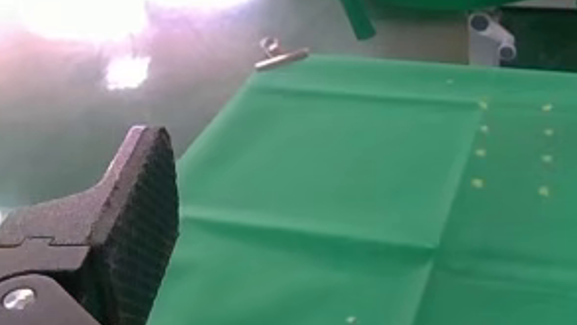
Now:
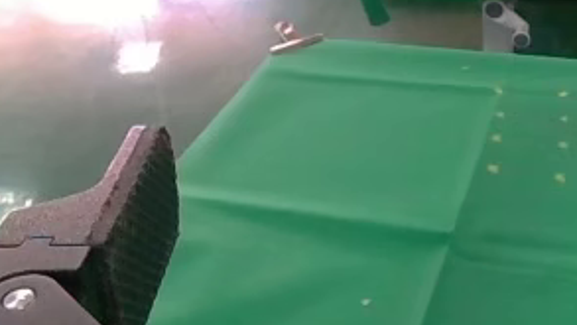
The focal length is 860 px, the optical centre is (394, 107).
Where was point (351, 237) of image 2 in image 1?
[337, 253]
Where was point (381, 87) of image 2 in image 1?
[366, 102]
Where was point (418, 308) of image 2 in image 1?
[404, 323]
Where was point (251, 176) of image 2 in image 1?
[237, 193]
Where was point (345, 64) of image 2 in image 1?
[331, 79]
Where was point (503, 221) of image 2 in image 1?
[488, 235]
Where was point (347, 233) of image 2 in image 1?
[333, 249]
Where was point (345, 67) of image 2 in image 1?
[331, 83]
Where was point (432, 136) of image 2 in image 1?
[417, 151]
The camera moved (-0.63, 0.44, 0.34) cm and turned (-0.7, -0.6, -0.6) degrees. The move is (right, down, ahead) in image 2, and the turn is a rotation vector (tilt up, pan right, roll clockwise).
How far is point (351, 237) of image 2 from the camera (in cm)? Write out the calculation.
Same point in image 1: (337, 253)
Lens distortion: small
Without the rotation = (337, 253) rotated by (0.7, 0.6, 0.6) degrees = (345, 242)
Disparity in x = 345 - 351 = -6 px, too small to triangulate
Depth ≈ 84.6 cm
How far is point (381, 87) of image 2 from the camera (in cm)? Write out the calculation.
Same point in image 1: (366, 102)
Lens distortion: small
Without the rotation = (366, 102) rotated by (0.7, 0.6, 0.6) degrees = (375, 91)
Disparity in x = 375 - 381 = -6 px, too small to triangulate
Depth ≈ 107.5 cm
